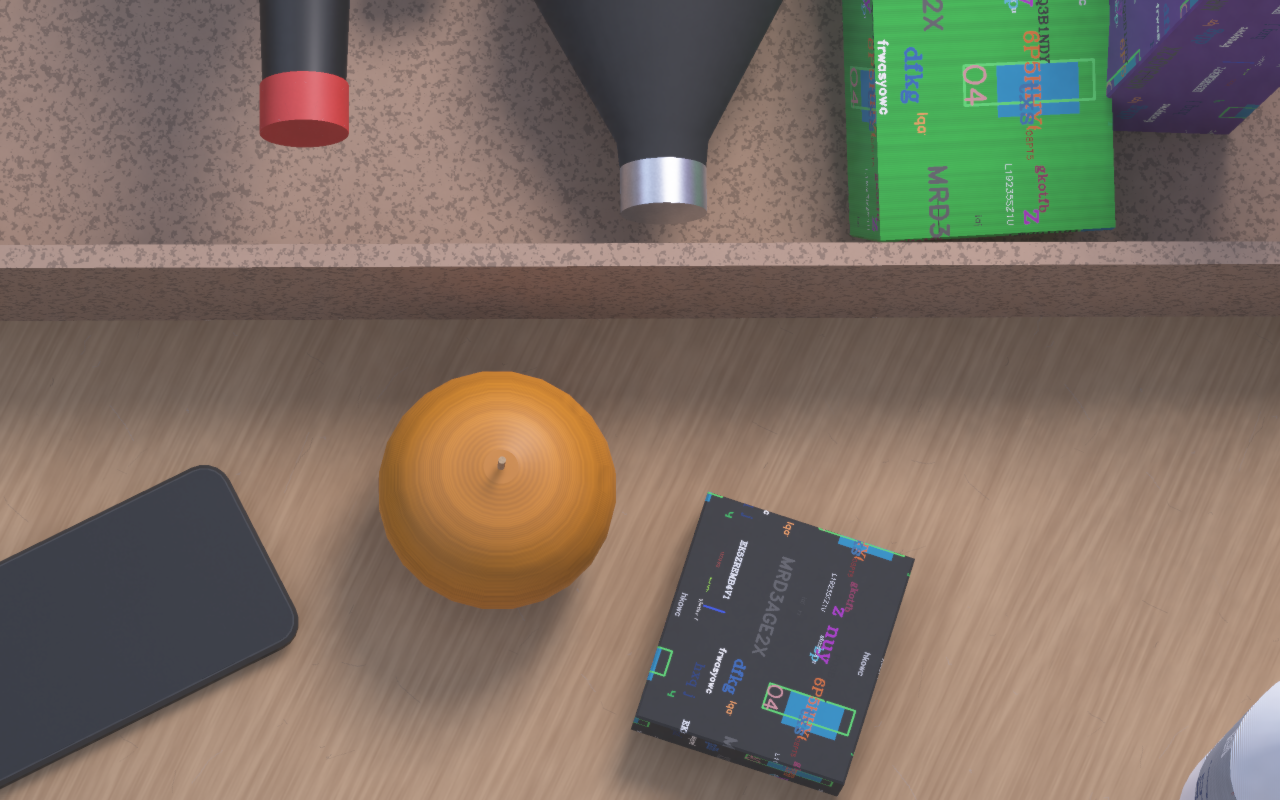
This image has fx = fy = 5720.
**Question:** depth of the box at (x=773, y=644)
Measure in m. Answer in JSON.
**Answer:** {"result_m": 1.96}

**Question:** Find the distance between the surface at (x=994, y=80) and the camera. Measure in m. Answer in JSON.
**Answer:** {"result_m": 1.98}

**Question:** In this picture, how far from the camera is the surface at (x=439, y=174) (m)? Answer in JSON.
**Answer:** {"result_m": 2.02}

